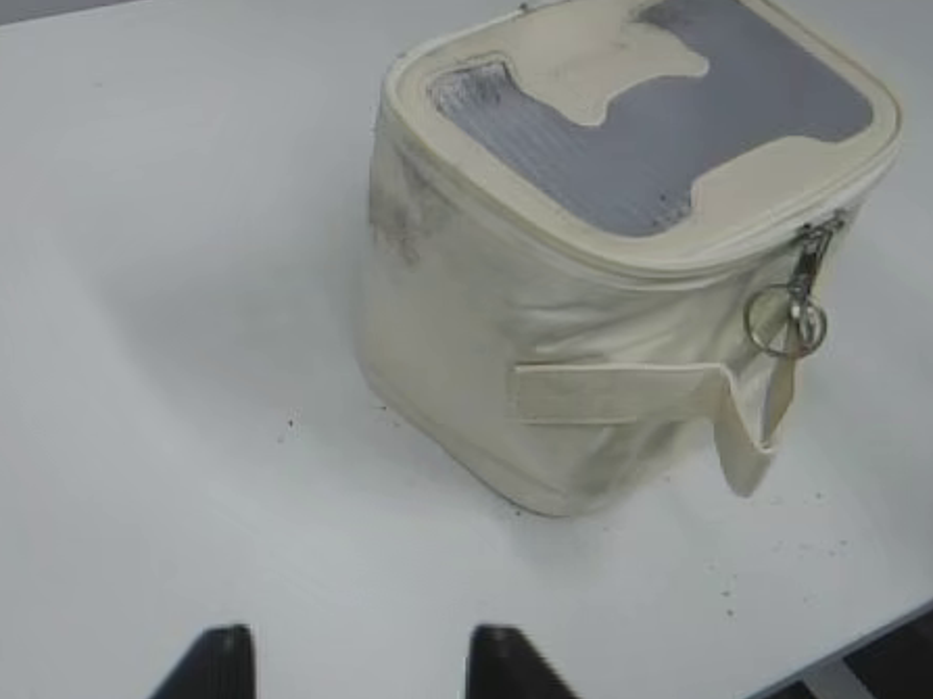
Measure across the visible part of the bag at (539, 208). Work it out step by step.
Physical size ≈ 17.2 cm
Edges: (376, 146), (824, 317)
Size in pixels = √((824 − 376)² + (317 − 146)²) = 480 px
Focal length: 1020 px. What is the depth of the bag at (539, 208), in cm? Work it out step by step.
Depth = focal length × physical size ÷ size in pixels = 1020 × 17.2 ÷ 480 = 36.5 cm
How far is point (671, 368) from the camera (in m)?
0.360
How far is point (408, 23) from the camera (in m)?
0.683
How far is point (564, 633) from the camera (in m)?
0.395
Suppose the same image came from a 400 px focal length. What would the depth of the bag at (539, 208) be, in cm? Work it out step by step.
Depth = focal length × physical size ÷ size in pixels = 400 × 17.2 ÷ 480 = 14.3 cm
